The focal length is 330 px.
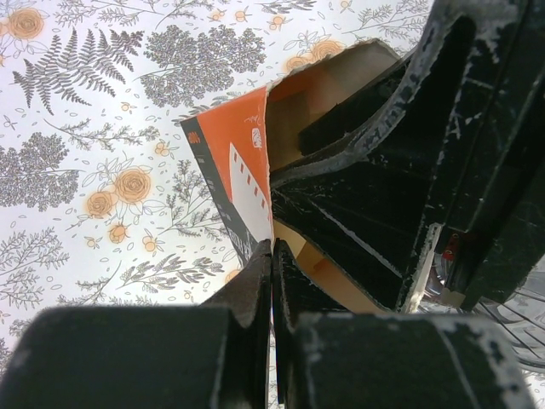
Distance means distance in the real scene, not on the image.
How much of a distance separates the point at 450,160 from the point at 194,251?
12.67 inches

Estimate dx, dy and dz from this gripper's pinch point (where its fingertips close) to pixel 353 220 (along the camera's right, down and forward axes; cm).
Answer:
(2.9, -1.4, -3.0)

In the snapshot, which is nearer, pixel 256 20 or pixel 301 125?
pixel 301 125

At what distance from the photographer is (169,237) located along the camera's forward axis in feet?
1.204

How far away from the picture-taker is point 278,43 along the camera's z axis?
1.343ft

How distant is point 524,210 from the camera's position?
0.288 ft

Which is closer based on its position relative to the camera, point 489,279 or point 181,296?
point 489,279

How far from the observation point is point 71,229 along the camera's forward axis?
0.361 m

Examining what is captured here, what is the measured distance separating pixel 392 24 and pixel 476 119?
0.424 m

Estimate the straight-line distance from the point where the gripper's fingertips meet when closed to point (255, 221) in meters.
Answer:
0.016

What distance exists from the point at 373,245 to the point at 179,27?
39.9 cm

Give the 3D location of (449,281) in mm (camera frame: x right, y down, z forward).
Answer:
(61, 27, 118)

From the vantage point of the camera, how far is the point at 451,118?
0.075 meters

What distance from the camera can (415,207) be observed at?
3.89 inches

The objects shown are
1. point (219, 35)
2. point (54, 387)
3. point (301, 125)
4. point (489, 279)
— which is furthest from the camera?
point (219, 35)

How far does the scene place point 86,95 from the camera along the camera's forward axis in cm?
38.5

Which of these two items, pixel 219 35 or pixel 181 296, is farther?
pixel 219 35

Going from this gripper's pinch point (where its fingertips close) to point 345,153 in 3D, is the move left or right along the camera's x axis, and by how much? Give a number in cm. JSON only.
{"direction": "right", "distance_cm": 2.3}

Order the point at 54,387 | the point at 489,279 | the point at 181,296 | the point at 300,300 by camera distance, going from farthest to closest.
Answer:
the point at 181,296
the point at 489,279
the point at 300,300
the point at 54,387

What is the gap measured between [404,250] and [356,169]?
0.102 feet

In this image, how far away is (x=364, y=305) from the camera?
181mm

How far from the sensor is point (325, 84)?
0.486 ft

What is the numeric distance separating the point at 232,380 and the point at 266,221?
100 mm

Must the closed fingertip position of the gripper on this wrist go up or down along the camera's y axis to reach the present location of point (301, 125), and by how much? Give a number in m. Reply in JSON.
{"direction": "up", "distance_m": 0.059}

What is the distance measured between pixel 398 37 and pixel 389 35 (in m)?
0.012

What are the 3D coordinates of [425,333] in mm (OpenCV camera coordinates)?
(14, 12, 32)

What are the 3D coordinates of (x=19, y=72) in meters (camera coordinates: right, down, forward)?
(-0.300, -0.155, 0.384)
